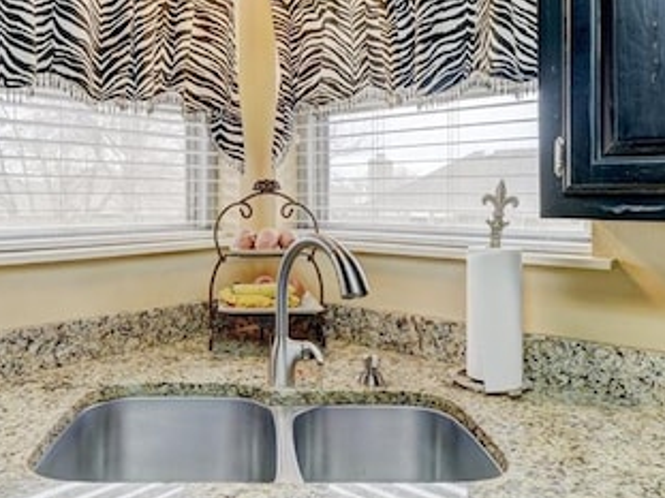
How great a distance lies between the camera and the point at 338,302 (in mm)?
2038

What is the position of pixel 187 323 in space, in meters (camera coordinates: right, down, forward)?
(-0.42, 0.21, 1.98)

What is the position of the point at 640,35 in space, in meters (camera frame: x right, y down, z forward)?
(0.50, -0.35, 1.17)

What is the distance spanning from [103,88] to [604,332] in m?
1.31

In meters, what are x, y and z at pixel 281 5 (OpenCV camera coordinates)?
(-0.16, -0.73, 2.02)

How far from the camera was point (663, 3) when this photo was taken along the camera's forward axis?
3.76ft

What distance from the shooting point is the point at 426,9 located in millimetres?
1758

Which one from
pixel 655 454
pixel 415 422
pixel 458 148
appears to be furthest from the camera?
pixel 458 148

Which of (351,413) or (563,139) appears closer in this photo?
(563,139)

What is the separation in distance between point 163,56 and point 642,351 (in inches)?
53.4

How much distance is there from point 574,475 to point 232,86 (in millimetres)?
1364

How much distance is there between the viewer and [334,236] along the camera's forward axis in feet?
6.82

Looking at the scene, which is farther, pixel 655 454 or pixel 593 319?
pixel 593 319

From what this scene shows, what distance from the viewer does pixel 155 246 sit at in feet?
6.19

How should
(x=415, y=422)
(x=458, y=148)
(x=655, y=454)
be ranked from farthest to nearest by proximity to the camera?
(x=458, y=148) > (x=415, y=422) > (x=655, y=454)

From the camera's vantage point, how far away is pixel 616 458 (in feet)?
3.95

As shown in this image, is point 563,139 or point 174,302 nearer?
point 563,139

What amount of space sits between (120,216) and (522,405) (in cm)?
112

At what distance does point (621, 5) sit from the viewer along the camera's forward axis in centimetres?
119

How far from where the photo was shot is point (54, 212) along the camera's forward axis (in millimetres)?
1709

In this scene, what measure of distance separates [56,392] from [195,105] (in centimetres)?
89

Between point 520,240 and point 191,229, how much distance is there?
3.10ft

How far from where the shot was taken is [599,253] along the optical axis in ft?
5.21
